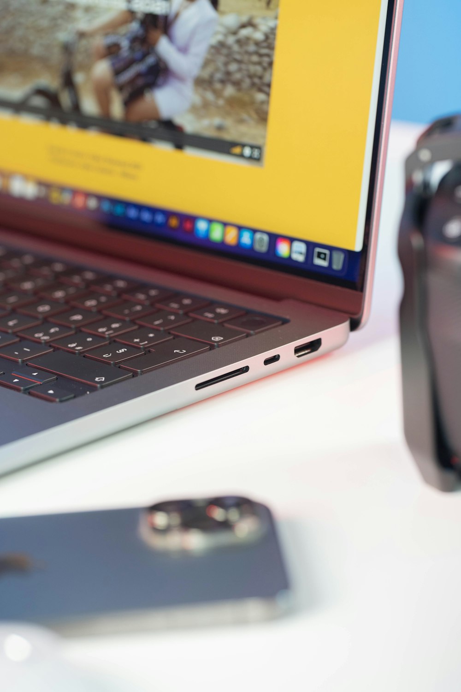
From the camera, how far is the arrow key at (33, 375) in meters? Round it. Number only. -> 0.39
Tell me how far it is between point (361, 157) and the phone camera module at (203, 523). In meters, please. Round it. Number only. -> 0.19
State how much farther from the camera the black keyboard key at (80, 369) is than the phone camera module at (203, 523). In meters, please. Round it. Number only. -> 0.08
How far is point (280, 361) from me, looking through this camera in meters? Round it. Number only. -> 0.42
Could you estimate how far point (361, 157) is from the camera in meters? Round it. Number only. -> 0.45
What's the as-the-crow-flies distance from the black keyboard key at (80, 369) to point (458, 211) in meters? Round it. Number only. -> 0.15
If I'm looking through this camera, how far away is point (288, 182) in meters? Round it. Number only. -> 0.47
